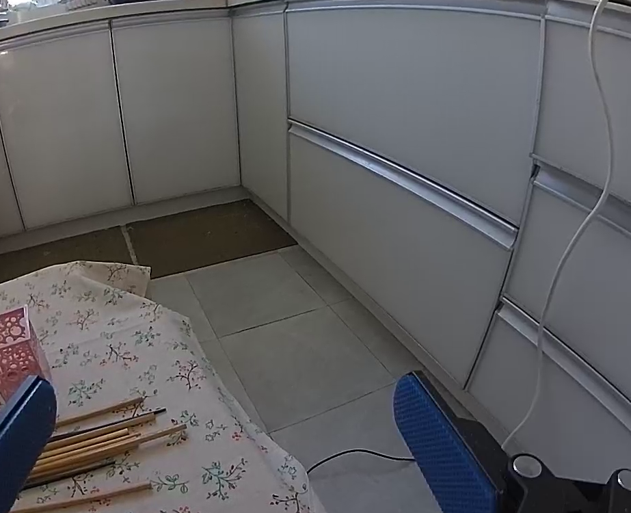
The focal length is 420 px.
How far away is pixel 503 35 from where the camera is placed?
1.590 feet

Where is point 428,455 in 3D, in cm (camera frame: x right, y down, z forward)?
(3.0, 4.8, 9.4)

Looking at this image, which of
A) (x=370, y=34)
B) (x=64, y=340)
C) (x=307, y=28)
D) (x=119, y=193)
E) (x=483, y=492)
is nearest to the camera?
(x=483, y=492)

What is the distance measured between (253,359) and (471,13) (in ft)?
2.588

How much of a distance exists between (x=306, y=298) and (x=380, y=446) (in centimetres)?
47.9

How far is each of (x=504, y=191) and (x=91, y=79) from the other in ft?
3.903

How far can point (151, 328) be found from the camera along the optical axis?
1.889 feet

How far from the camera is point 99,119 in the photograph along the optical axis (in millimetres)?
1171

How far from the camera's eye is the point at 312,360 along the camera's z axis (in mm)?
911

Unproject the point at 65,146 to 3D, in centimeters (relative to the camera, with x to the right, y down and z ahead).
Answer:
(-78.8, -36.6, 114.6)

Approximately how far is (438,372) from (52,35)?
1.391m

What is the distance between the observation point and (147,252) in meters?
1.265

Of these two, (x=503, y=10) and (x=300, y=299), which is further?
(x=300, y=299)

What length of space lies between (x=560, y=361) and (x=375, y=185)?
1.630 ft

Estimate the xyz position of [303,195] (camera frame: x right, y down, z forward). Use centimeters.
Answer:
(-3.2, -16.7, 115.0)

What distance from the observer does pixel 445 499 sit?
8.3 centimetres

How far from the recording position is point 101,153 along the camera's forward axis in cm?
122.6

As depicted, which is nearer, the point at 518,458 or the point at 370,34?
the point at 518,458

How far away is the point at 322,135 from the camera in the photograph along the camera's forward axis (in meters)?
0.981

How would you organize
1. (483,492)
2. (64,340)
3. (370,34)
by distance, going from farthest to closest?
(370,34) → (64,340) → (483,492)

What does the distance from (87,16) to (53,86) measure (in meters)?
0.248

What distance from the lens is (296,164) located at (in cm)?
113.3

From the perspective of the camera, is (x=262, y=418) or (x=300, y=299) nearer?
(x=262, y=418)
